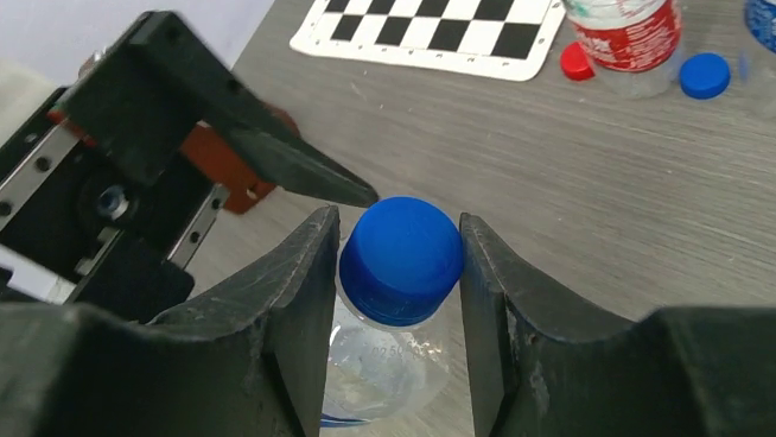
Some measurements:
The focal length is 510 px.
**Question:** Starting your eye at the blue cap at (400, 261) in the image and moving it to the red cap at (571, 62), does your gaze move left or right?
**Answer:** Right.

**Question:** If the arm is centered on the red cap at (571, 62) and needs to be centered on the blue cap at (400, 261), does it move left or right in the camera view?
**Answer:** Left.

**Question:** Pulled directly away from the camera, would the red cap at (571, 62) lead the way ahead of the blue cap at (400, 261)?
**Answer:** Yes.

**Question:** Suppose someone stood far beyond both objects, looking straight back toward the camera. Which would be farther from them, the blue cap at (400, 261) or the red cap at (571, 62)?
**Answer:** The blue cap.

